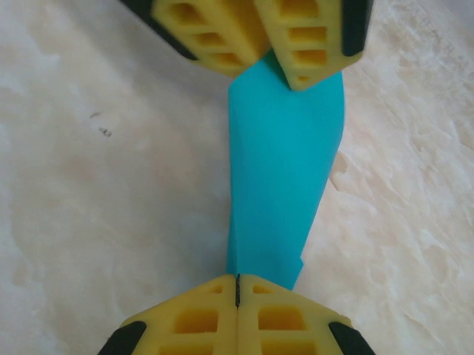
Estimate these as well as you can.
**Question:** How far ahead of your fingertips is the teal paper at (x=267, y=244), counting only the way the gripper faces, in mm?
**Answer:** Approx. 34 mm

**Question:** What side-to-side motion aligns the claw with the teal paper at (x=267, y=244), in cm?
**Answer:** Right by 1.3 cm

